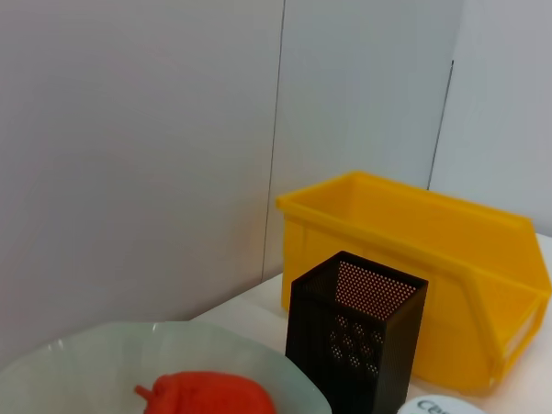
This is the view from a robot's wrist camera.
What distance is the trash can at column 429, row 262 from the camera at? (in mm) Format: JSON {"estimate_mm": 424}
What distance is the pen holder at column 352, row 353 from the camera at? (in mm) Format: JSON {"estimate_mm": 364}
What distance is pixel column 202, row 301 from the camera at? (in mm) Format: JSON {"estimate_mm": 543}
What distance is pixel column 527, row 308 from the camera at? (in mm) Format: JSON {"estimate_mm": 473}
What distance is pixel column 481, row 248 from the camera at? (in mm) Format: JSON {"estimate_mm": 527}
